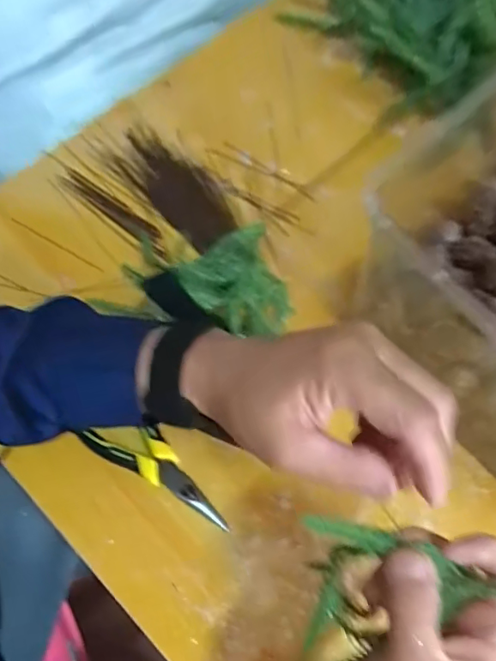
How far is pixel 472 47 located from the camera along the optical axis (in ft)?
1.861

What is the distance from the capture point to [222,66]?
593mm

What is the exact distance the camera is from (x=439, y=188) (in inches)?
22.27

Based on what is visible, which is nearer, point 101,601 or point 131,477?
point 131,477

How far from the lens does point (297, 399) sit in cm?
25.9

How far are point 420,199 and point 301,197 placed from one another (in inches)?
4.52

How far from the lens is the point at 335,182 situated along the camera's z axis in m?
0.559

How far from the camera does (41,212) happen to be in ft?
1.738

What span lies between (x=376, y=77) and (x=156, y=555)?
0.484 metres

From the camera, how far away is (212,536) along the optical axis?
38.2 cm

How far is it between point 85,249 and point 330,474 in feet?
1.079

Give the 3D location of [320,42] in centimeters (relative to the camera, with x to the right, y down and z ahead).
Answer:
(6.3, -23.8, 62.4)

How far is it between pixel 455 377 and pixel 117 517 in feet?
0.884

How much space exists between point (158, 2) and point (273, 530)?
0.473m

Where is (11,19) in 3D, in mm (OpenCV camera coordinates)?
(-196, -227, 529)

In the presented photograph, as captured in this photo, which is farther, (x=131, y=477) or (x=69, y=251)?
(x=69, y=251)

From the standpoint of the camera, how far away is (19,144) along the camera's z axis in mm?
590

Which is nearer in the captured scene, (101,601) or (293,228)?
(293,228)

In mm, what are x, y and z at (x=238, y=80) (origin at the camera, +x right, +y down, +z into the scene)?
(-13, -200, 589)

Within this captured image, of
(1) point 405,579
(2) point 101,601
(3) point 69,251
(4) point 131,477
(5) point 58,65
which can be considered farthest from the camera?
(2) point 101,601

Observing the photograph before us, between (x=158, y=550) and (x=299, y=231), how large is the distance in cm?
30.4

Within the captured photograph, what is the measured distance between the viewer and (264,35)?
612 millimetres

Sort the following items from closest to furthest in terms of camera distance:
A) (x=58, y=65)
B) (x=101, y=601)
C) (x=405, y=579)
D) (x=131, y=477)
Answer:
(x=405, y=579), (x=131, y=477), (x=58, y=65), (x=101, y=601)
